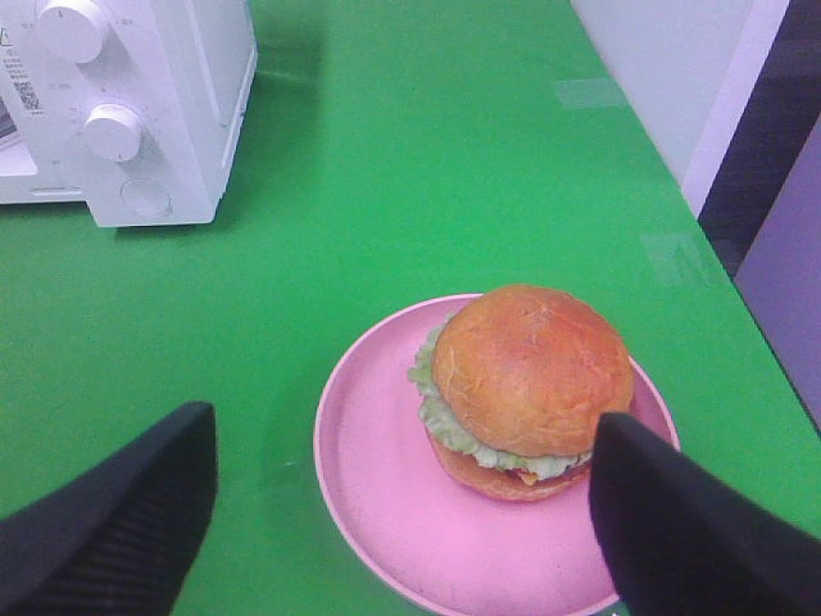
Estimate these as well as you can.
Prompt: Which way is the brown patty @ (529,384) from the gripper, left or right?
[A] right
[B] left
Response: [A]

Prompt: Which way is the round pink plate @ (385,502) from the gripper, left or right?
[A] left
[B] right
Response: [A]

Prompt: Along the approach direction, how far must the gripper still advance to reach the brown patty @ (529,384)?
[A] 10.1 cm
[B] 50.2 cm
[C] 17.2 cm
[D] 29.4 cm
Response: [C]

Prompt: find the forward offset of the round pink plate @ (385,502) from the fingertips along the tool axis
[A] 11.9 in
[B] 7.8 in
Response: [B]

